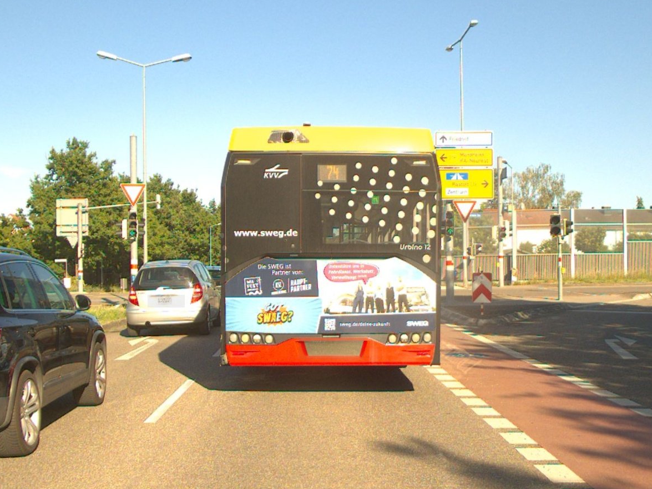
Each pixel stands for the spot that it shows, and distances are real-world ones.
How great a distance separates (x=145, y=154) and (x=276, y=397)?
23761 mm

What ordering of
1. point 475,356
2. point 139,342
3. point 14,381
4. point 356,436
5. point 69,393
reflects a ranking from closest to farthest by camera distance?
point 14,381, point 356,436, point 69,393, point 475,356, point 139,342

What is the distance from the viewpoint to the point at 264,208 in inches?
398

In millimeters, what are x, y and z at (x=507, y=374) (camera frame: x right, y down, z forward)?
(2521, 1724, 12365)

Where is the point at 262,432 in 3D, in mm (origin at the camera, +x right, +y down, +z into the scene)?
(-583, 1657, 8277)

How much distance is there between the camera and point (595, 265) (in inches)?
2547

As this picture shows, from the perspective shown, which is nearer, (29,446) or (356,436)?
(29,446)

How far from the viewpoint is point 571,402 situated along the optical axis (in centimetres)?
1004

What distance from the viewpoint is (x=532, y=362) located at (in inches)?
553

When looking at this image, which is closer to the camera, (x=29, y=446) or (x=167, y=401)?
(x=29, y=446)

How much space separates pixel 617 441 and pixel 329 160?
419cm

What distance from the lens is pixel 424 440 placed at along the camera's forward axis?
7.85 metres

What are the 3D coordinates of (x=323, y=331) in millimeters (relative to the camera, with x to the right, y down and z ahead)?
(-33, 926, 10023)

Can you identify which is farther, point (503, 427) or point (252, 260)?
point (252, 260)

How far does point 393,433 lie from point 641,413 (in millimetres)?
2914

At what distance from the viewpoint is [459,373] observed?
12642 mm

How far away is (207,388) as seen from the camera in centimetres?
1102

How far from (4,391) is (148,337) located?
12490 mm

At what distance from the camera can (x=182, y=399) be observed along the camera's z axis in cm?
1017

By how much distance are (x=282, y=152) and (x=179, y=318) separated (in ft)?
30.5

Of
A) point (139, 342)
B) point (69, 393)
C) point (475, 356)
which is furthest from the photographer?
point (139, 342)

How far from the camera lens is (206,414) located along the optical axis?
9.12 metres

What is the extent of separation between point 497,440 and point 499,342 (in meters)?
9.94
